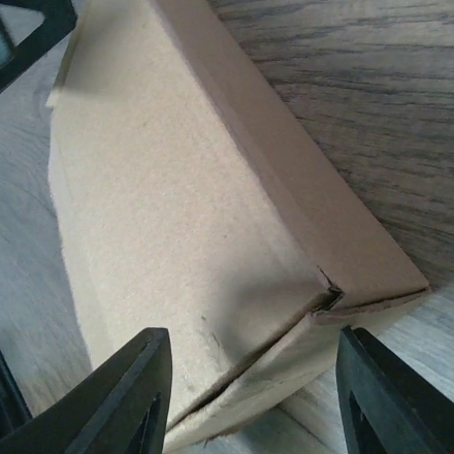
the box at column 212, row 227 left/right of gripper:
Left.
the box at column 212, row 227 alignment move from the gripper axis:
Left 1.1 centimeters / up 2.1 centimeters.
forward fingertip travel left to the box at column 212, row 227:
2.2 centimeters.
